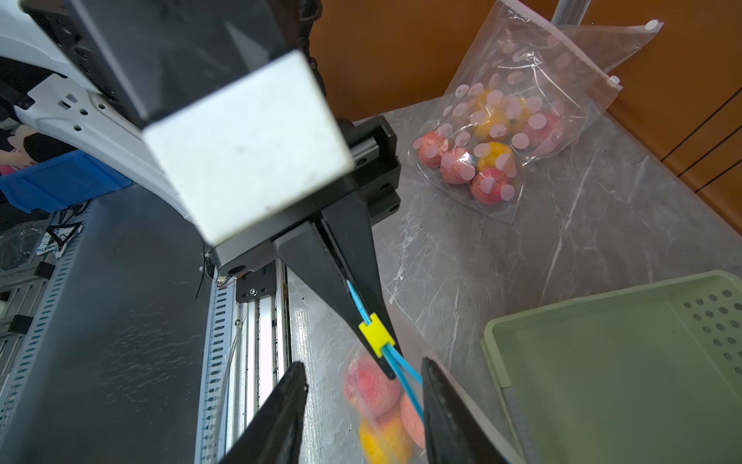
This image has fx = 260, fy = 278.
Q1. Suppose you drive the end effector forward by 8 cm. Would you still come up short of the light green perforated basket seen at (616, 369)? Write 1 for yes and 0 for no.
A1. 1

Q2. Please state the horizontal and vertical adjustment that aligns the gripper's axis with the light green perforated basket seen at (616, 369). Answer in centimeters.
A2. Right 32.7 cm; down 21.7 cm.

